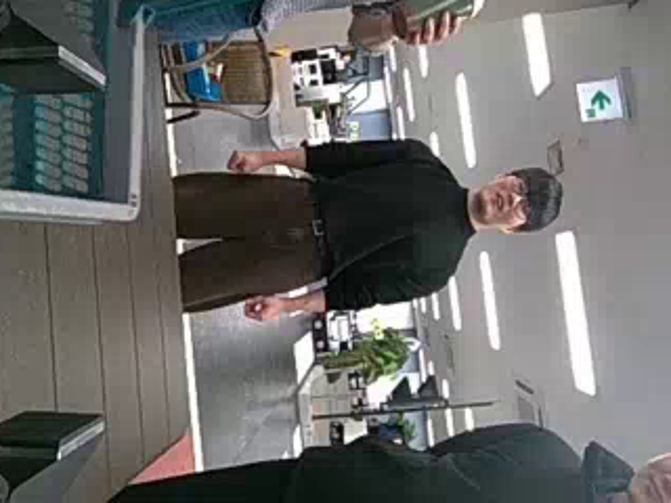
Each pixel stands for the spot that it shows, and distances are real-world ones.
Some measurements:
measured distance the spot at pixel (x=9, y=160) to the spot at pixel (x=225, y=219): 103 centimetres
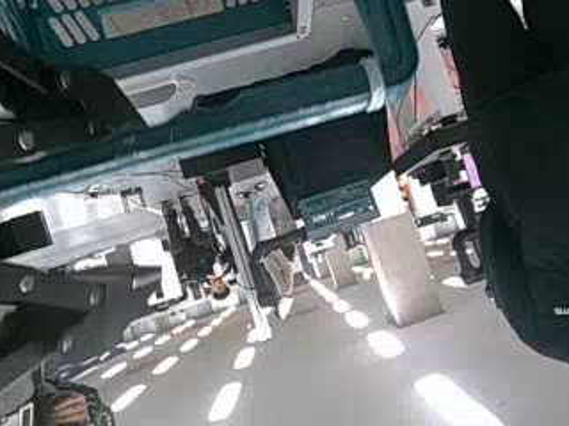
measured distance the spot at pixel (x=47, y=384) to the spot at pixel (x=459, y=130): 177 centimetres
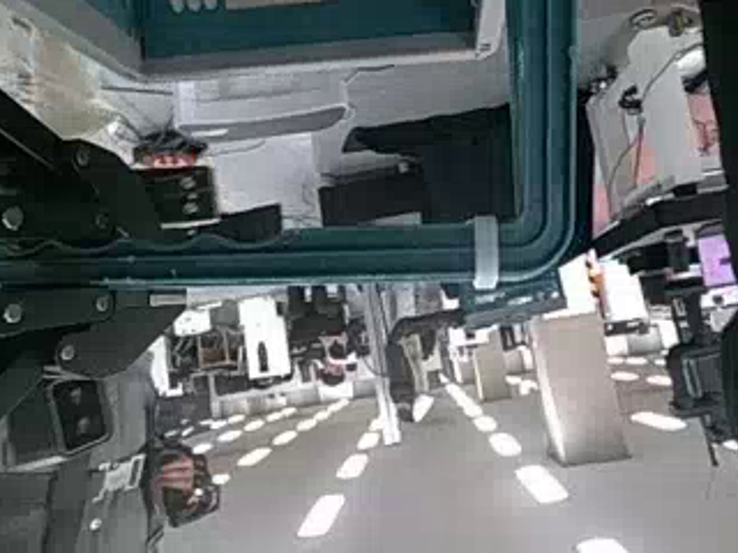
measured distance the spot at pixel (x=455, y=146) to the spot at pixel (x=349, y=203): 70 centimetres
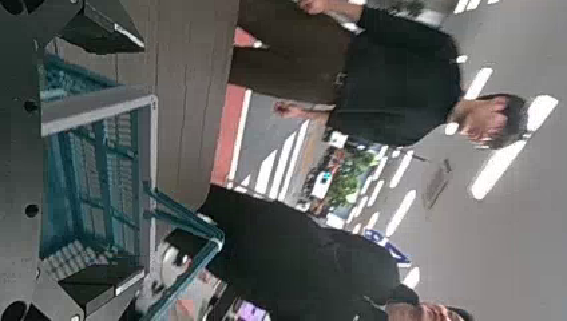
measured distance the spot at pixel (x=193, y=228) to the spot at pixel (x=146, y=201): 7 centimetres
